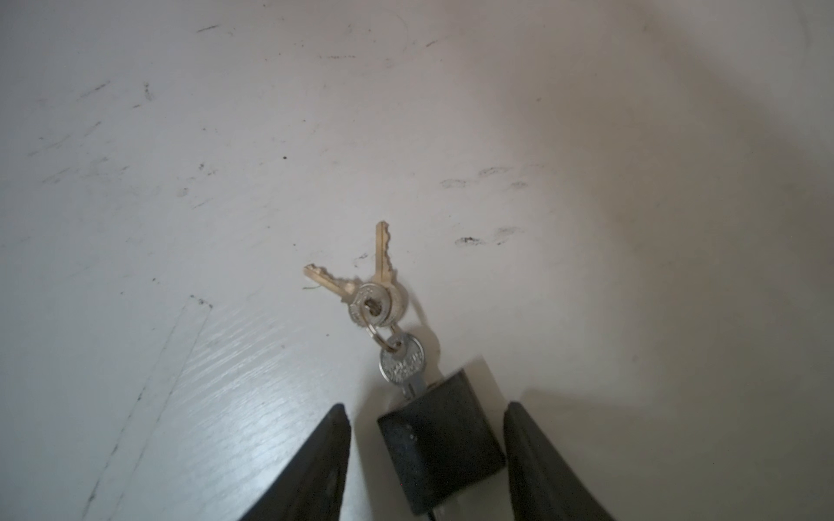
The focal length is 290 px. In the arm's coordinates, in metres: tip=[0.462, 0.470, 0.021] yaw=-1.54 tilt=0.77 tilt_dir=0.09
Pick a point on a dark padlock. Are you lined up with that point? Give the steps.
Dark padlock: at (444, 449)
Where the gripper would land if it went straight down: (424, 420)
Gap right in the picture ≈ 0.007 m
Gap up in the picture ≈ -0.007 m
Picture right, in the arm's axes = (cos(yaw), sin(yaw)) = (cos(-1.54), sin(-1.54)) = (0.031, -1.000)
Picture up, in the arm's axes = (-sin(yaw), cos(yaw)) = (1.000, 0.031)
Move = gap right * picture right + gap up * picture up = 0.007 * (0.031, -1.000) + (-0.007) * (1.000, 0.031) = (-0.007, -0.007) m
Goal = tip + move = (0.462, 0.470) + (-0.007, -0.007) = (0.455, 0.463) m
Length of the move = sqrt((-0.007)^2 + (-0.007)^2) = 0.010 m
Lined up (within 0.02 m)? 0.010 < 0.02, so yes
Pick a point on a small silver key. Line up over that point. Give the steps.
Small silver key: at (404, 364)
Where the gripper would land if it went straight down: (424, 420)
Gap right in the picture ≈ -0.008 m
Gap up in the picture ≈ 0.016 m
Picture right, in the arm's axes = (cos(yaw), sin(yaw)) = (cos(-1.54), sin(-1.54)) = (0.031, -1.000)
Picture up, in the arm's axes = (-sin(yaw), cos(yaw)) = (1.000, 0.031)
Move = gap right * picture right + gap up * picture up = -0.008 * (0.031, -1.000) + 0.016 * (1.000, 0.031) = (0.016, 0.008) m
Goal = tip + move = (0.462, 0.470) + (0.016, 0.008) = (0.478, 0.478) m
Length of the move = sqrt(0.016^2 + 0.008^2) = 0.018 m
Lined up already (within 0.02 m)? 0.018 < 0.02, so yes
